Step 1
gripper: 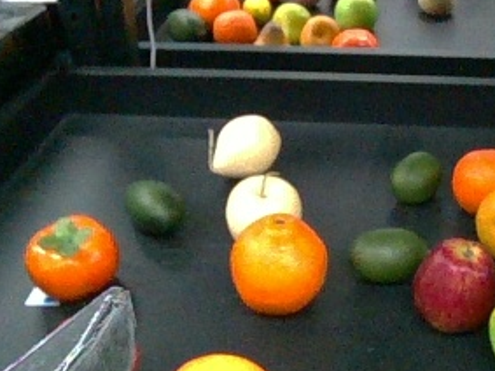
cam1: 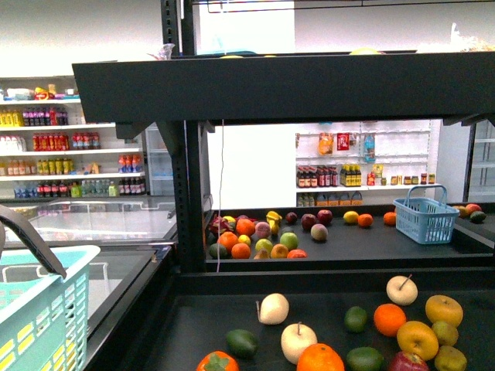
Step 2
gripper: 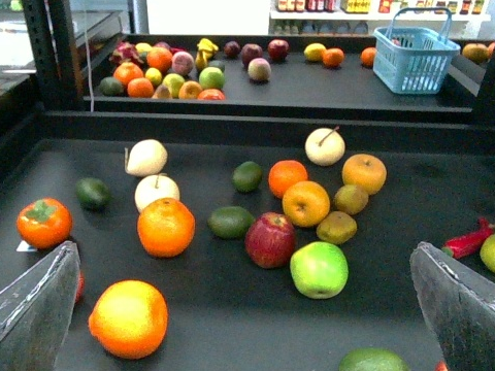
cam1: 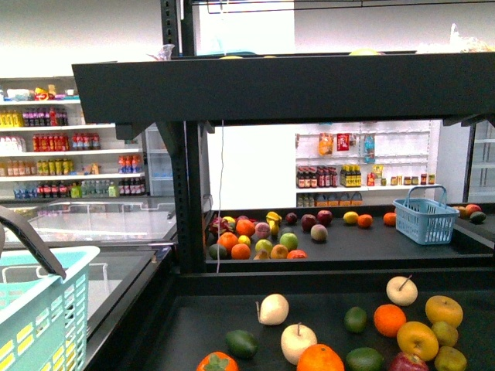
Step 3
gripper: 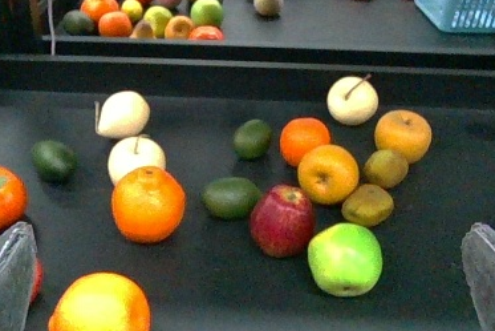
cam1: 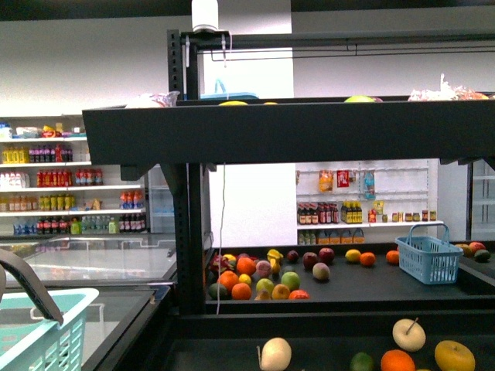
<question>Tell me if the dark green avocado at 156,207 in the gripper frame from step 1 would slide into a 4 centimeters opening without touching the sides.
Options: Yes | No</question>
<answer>No</answer>
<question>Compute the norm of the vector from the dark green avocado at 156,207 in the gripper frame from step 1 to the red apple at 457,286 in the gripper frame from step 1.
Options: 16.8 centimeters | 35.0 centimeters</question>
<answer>35.0 centimeters</answer>
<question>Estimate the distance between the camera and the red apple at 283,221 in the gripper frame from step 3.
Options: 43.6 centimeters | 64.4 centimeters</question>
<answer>64.4 centimeters</answer>
